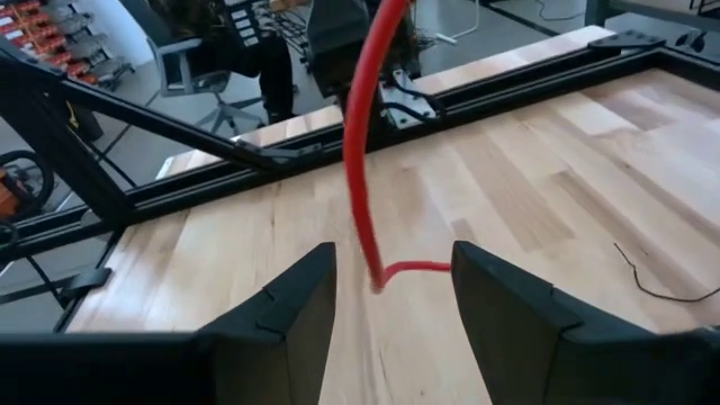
Q: Who's closer to the camera, point (619,325) or point (599,124)?
A: point (619,325)
Q: If you measured from the camera, how much farther would point (145,213) be than point (502,167) (metres)? Digits only.
A: 0.109
Q: which is nearer, point (630,134) or point (460,344)
A: point (460,344)
Q: Give the 3D distance separating point (145,213) and point (507,231). Measure in metres. Digits only.
A: 0.455
Q: So how far away from us is point (507,231) in this picture (metres)? Digits only.
A: 0.316
Q: Give the 3D distance separating point (599,124) and point (502,167). Measure in metres. Digits only.
A: 0.122
